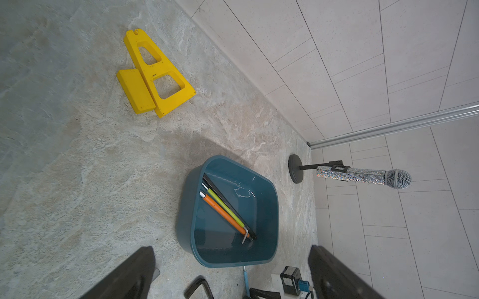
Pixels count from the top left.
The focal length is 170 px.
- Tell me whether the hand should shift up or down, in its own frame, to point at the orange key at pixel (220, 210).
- You'd move down.
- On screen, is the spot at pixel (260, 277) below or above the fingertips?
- The spot at pixel (260, 277) appears below the fingertips in the photo.
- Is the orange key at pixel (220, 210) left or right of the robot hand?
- Left, I think.
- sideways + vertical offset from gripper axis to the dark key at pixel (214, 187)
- You'd move 3.8 cm left and 11.7 cm down.
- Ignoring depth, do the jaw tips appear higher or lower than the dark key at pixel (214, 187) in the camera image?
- The jaw tips are lower in the camera image.
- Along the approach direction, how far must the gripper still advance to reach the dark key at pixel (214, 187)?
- Still 21.4 cm.
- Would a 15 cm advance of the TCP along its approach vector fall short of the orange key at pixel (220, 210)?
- Yes
